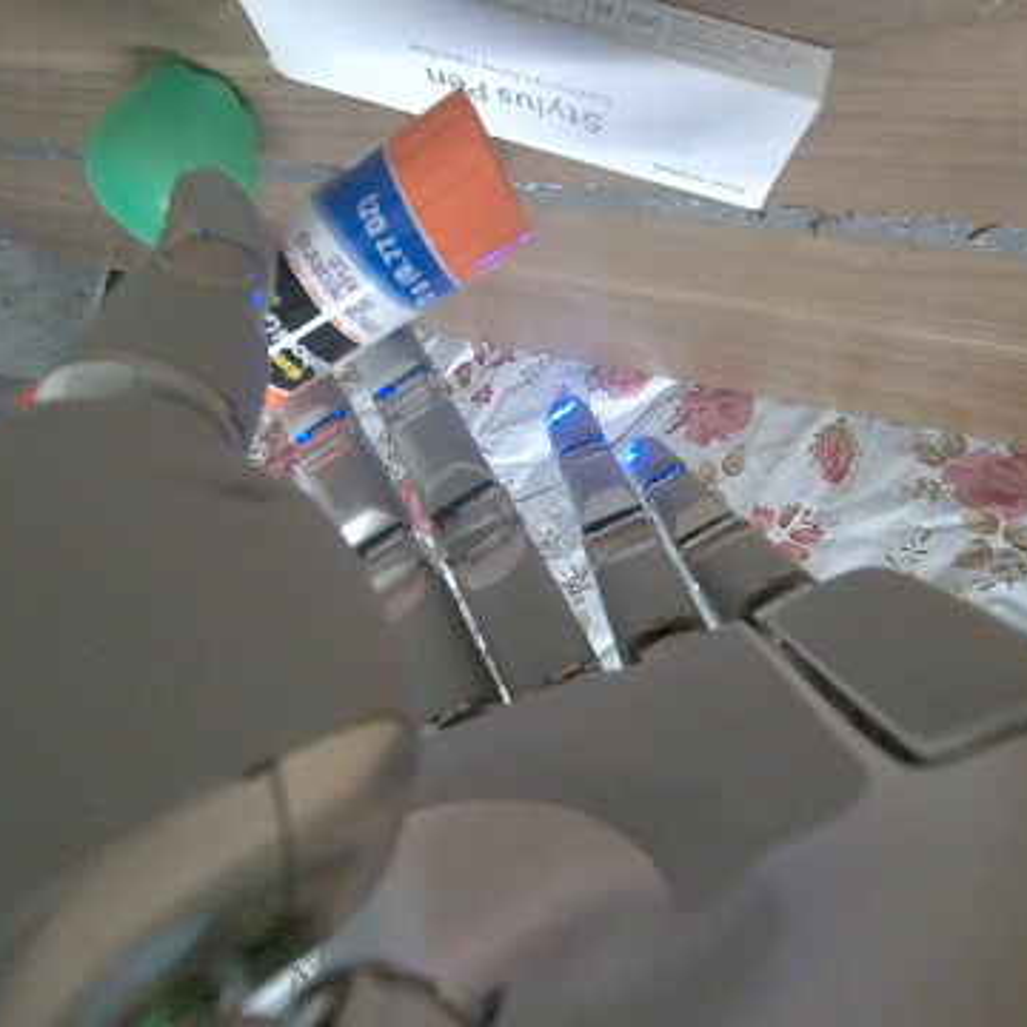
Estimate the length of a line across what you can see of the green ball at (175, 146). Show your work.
True size ≈ 7.3 cm
Edges: (89, 185), (248, 115)
Apparent size = √((248 - 89)² + (185 - 115)²) = 174 px
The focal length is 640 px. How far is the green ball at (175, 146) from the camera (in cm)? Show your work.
Distance from the camera = focal length × true size / apparent size = 640 × 7.3 / 174 = 26.9 cm
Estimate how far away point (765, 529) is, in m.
0.491
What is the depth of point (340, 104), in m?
0.279
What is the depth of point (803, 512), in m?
0.487
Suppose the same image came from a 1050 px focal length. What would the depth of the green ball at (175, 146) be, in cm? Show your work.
Distance from the camera = focal length × true size / apparent size = 1050 × 7.3 / 174 = 44.1 cm
